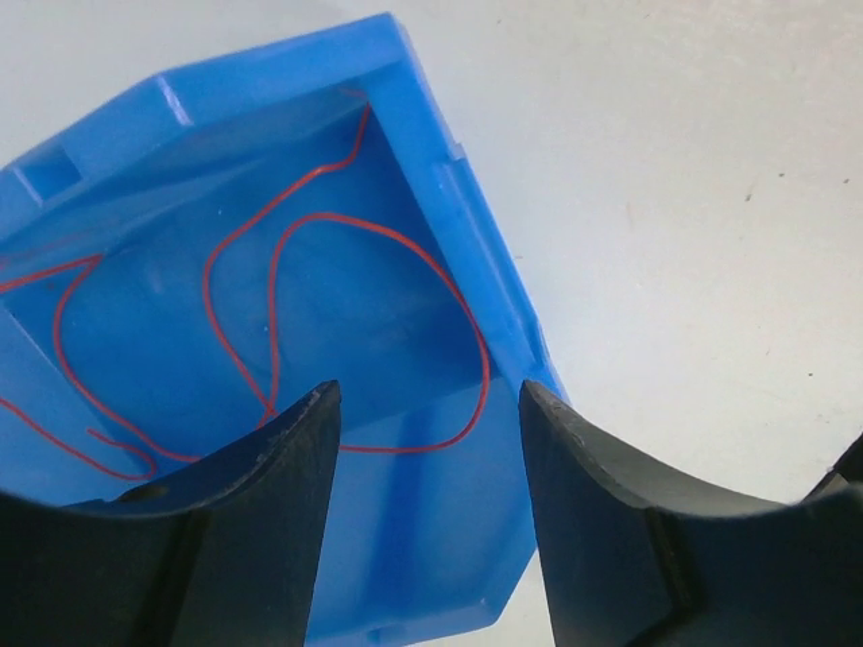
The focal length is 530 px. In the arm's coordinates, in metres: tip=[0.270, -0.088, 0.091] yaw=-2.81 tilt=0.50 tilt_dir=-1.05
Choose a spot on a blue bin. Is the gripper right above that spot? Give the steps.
Blue bin: at (382, 343)
Spot straight below the gripper: (451, 298)
Offset right in the picture ≈ -0.031 m
Offset up in the picture ≈ -0.021 m
Picture right, in the arm's axes = (cos(yaw), sin(yaw)) = (cos(-2.81), sin(-2.81)) = (-0.946, -0.326)
Picture up, in the arm's axes = (-sin(yaw), cos(yaw)) = (0.326, -0.946)
Move = offset right × picture right + offset up × picture up = -0.031 × (-0.946, -0.326) + (-0.021) × (0.326, -0.946) = (0.022, 0.030) m
Target = tip + move = (0.270, -0.088) + (0.022, 0.030) = (0.292, -0.058) m
Length of the move = √(0.022² + 0.030²) = 0.037 m
Lined up (within 0.02 m)? 0.037 ≥ 0.02, so no
